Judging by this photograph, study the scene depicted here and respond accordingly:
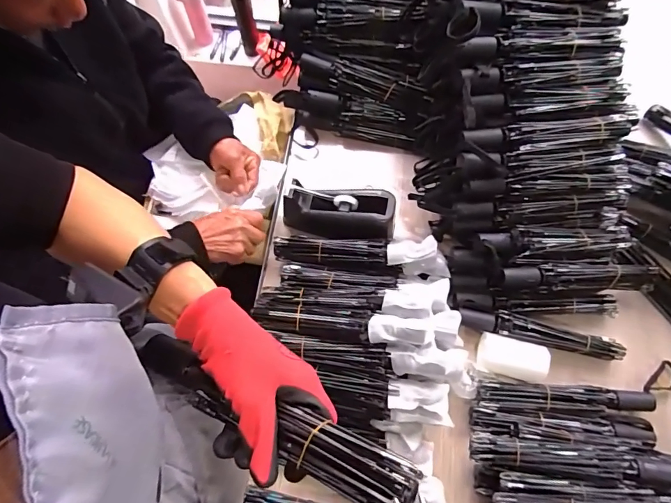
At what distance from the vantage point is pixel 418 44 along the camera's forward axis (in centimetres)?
61.5

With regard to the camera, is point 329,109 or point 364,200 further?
point 329,109

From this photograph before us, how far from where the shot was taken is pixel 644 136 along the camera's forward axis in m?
0.800

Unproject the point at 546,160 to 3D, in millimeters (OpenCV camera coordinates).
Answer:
(336, -144, 612)

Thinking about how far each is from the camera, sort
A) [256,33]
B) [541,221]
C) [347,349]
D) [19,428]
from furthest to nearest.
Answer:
[256,33] > [541,221] > [347,349] > [19,428]

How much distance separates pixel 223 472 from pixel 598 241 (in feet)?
2.177

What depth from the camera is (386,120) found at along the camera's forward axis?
0.787 m

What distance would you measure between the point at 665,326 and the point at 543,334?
24.1cm

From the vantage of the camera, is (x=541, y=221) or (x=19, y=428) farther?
(x=541, y=221)

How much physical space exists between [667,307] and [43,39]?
3.401 feet

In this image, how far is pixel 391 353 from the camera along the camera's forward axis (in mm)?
559

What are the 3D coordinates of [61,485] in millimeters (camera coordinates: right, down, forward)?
(-125, 107, 190)

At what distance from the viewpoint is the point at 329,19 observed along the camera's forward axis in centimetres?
75.4

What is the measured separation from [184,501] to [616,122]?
76.1 cm

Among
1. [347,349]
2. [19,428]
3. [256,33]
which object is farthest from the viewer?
[256,33]

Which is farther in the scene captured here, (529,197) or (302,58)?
(302,58)

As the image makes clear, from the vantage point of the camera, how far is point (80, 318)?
0.758 ft

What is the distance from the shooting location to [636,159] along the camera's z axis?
2.429ft

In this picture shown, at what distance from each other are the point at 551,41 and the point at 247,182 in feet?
1.750

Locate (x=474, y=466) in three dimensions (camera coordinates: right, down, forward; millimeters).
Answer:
(213, 329, 596)

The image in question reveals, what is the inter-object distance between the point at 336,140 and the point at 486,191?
1.116ft

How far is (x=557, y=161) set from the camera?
2.019ft

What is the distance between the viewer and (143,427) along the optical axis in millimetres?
256
